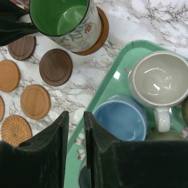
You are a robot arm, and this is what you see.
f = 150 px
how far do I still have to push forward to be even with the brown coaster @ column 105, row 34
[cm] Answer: 21.5cm
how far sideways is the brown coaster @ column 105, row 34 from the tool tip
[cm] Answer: 5.5cm to the right
